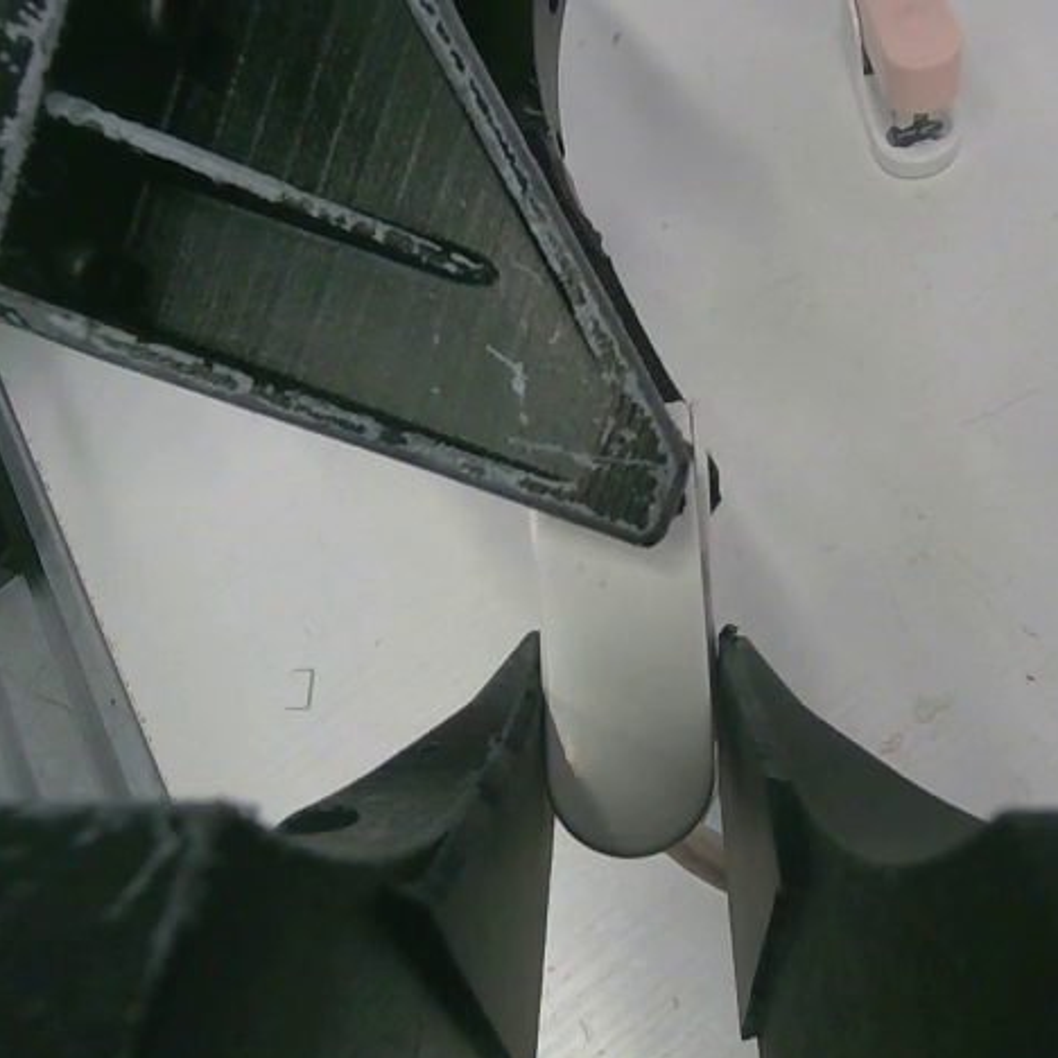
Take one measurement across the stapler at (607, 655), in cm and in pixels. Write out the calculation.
True size ≈ 2.3 cm
Edges: (540, 659), (709, 651)
Apparent size = √((709 − 540)² + (659 − 651)²) = 169 px
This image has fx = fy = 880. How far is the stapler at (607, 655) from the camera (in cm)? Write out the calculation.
Distance from the camera = focal length × true size / apparent size = 880 × 2.3 / 169 = 12.0 cm
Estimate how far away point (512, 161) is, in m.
0.10
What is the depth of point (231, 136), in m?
0.10
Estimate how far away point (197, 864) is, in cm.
3.2
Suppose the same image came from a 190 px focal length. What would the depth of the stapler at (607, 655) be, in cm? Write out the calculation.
Distance from the camera = focal length × true size / apparent size = 190 × 2.3 / 169 = 2.6 cm
